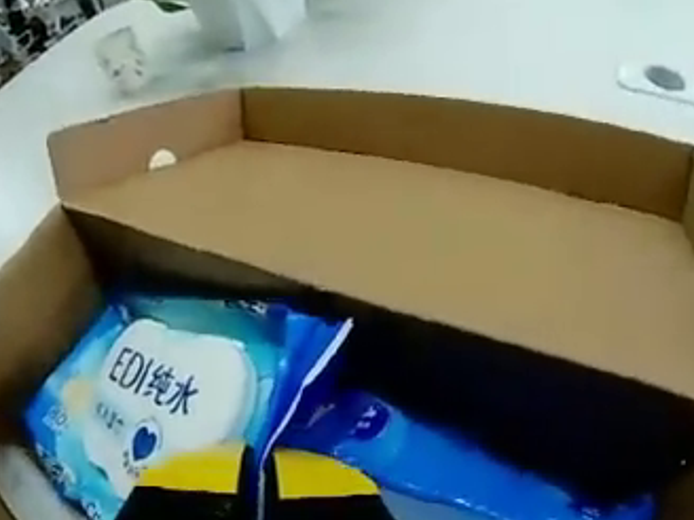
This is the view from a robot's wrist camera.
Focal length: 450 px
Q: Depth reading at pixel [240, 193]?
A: 20.7 centimetres
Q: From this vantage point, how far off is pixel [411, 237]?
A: 16.2 centimetres
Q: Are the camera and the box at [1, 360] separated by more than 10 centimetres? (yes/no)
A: yes
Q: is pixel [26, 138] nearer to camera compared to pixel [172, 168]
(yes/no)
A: no
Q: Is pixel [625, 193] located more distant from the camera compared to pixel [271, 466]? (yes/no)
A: yes
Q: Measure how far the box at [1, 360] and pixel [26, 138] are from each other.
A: 58.9 centimetres
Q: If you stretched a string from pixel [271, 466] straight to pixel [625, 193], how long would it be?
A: 21.0 centimetres
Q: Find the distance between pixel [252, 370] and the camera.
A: 14.1 centimetres
